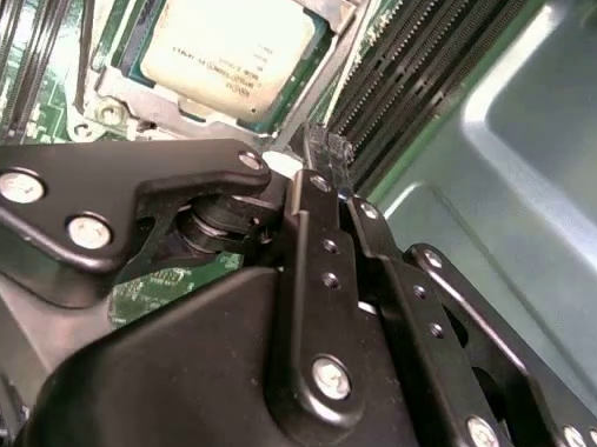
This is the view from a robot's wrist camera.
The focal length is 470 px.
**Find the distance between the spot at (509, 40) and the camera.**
~6.5 inches

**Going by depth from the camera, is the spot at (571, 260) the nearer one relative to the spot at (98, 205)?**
No

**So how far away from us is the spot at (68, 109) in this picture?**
~5.6 inches

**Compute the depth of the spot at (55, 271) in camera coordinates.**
~2.5 inches

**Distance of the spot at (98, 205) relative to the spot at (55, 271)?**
~0.6 inches

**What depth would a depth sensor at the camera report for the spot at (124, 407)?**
~2.2 inches

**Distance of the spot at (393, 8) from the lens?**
~5.8 inches

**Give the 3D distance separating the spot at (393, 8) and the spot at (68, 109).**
~4.2 inches

